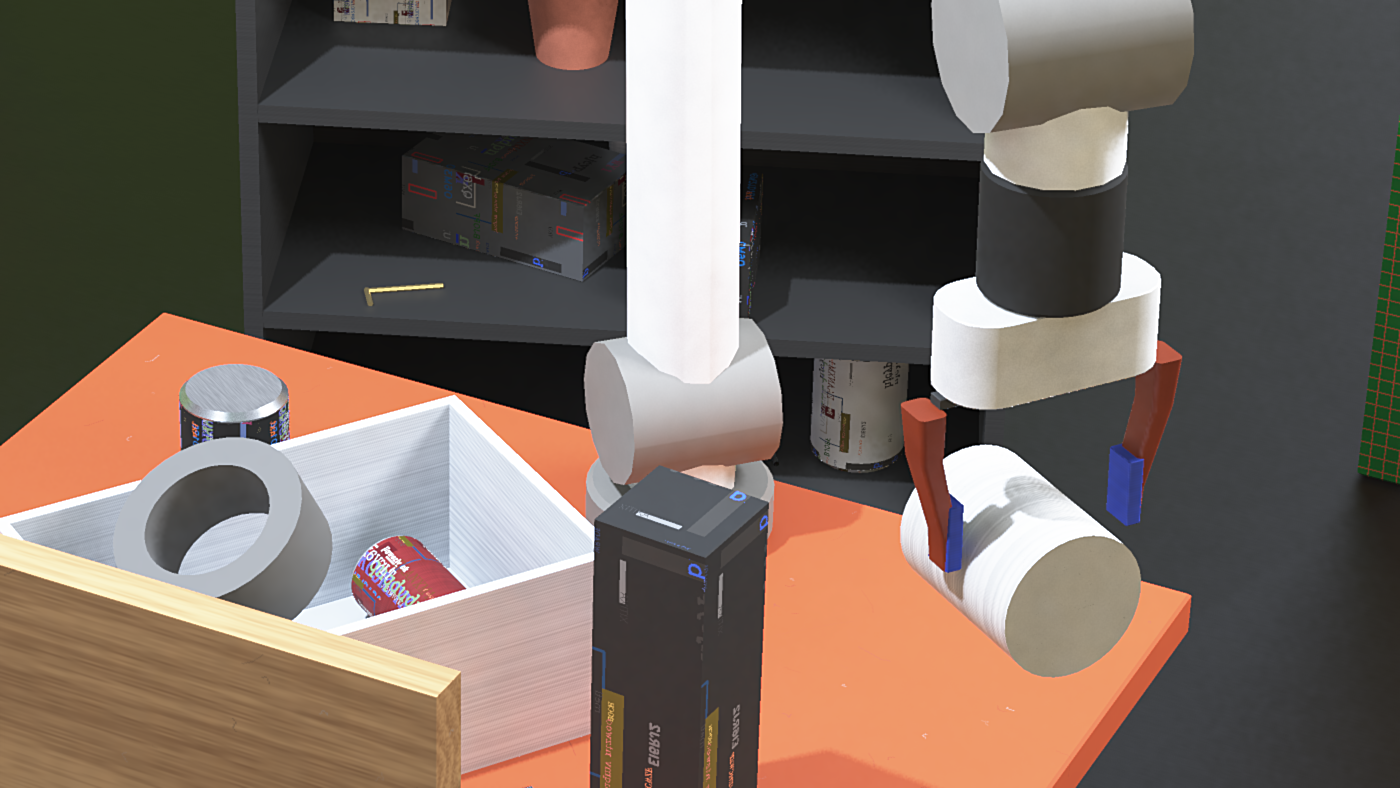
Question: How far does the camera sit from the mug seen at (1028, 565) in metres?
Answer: I'd estimate 2.24 m.

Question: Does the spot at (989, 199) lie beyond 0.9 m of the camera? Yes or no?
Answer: Yes

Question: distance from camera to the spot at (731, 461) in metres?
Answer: Somewhere near 2.78 m.

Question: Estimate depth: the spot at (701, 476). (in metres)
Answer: 2.77 m from the camera.

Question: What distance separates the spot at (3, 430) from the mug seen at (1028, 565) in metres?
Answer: About 2.03 m apart.

